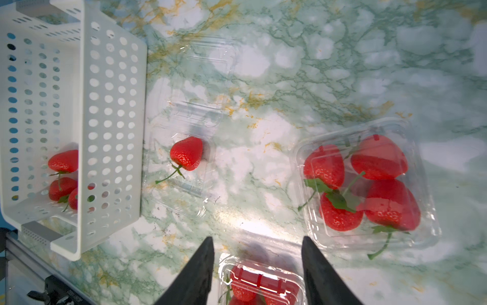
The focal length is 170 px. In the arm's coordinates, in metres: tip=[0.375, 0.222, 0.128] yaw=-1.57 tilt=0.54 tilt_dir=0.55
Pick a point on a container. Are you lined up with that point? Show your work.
Container: pixel (371, 145)
Spot straight below the gripper: (282, 193)
Error right in the picture ~ 0.081 m
Error up in the picture ~ 0.054 m
Picture right, in the arm's axes = (cos(yaw), sin(yaw)) = (cos(-1.57), sin(-1.57)) = (0.001, -1.000)
Picture up, in the arm's axes = (-sin(yaw), cos(yaw)) = (1.000, 0.001)
Move = error right * picture right + error up * picture up = 0.081 * (0.001, -1.000) + 0.054 * (1.000, 0.001) = (0.054, -0.081) m
New position = tip + move = (0.375, 0.222) + (0.054, -0.081) = (0.429, 0.141) m
Length of the move = sqrt(0.054**2 + (-0.081)**2) = 0.097 m
Lined up (within 0.02 m)? 0.097 >= 0.02, so no
